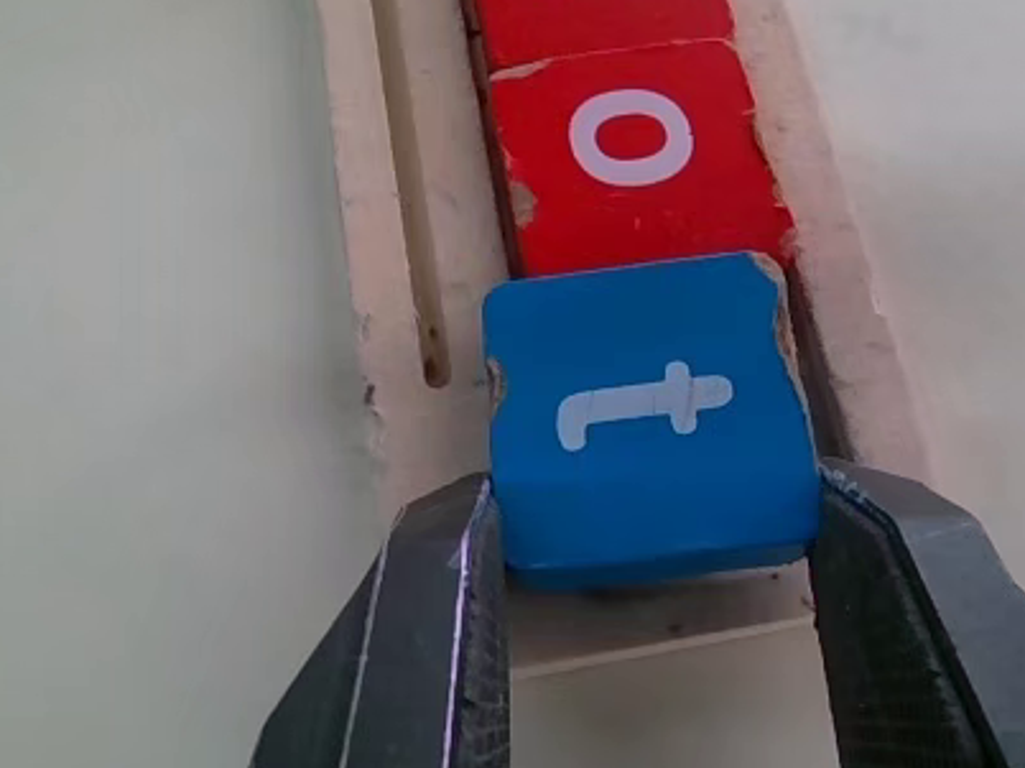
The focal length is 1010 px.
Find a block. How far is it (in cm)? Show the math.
Pixel: (651, 432)
Opposite edges: (491, 443), (802, 403)
Span in the image = sqrt((802 - 491)**2 + (443 - 403)**2) = 314 px
Physical span ~ 3.0 cm
Distance = focal length * physical span / span in the image = 1010 * 3.0 / 314 = 9.6 cm
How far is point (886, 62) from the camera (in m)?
0.129
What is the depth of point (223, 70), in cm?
12.9
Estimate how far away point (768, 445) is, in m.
0.093
